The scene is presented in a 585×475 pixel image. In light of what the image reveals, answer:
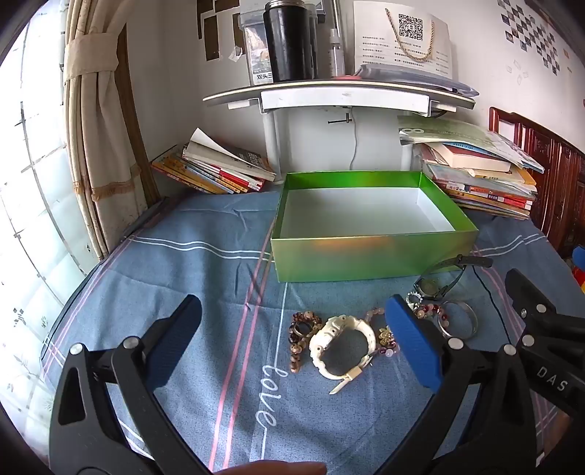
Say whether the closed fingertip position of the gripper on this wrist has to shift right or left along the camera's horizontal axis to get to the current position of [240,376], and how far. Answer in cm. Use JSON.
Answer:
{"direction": "left", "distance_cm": 5.2}

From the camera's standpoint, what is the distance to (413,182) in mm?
399

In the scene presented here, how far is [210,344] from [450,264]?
325 millimetres

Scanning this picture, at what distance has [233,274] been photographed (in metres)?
0.311

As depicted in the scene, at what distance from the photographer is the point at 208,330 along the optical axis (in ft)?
0.766

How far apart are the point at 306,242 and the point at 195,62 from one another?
614 millimetres

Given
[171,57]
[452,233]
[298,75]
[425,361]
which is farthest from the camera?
[171,57]

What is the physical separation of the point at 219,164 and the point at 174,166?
15.2cm

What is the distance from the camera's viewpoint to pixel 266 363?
20.0 centimetres

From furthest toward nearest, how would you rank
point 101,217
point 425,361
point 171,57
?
point 171,57 > point 101,217 > point 425,361

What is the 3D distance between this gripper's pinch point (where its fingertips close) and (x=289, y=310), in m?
0.138

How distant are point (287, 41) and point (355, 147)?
374 mm

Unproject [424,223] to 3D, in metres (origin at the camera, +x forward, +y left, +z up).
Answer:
(0.364, -0.245, 0.016)

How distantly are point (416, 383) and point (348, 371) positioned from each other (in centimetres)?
7.2

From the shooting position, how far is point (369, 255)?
25.3 centimetres

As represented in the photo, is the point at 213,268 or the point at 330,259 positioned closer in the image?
the point at 330,259

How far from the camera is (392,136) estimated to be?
53.7 centimetres

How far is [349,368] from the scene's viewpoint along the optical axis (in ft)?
0.610

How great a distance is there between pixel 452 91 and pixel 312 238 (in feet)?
1.083

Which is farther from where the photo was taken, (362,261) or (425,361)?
(362,261)

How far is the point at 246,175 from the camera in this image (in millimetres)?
501

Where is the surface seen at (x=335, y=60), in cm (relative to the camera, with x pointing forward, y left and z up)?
(34.6, -8.7, 34.0)

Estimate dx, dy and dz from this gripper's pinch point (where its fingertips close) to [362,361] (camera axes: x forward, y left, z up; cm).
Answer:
(4.3, -6.5, -8.4)

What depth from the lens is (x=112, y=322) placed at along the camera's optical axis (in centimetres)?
23.5

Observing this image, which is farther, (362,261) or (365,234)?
(365,234)

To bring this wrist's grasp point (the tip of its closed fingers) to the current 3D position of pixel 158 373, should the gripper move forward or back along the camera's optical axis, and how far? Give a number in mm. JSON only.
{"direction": "back", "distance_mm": 71}

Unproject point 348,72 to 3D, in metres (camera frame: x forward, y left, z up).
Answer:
(0.378, -0.120, 0.339)
